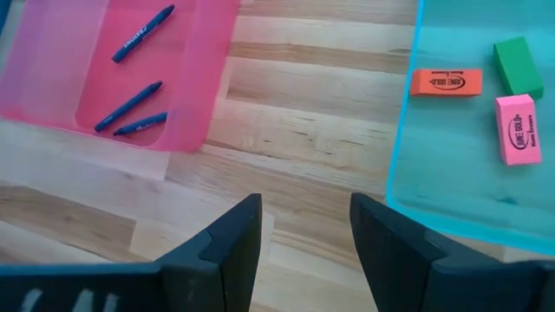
**Would cropping away the left half of this picture keep the pink bin located at (64, 82) in view?**
no

**To make the blue crayon located at (151, 89) bump the pink eraser located at (515, 108) by a sideways shove, should the shove go leftward or rightward, as the camera sees it?**
rightward

**For a narrow frame that holds only half the photo, left or right, which half should go in so the part of the teal bin located at (480, 199) is included?**
right

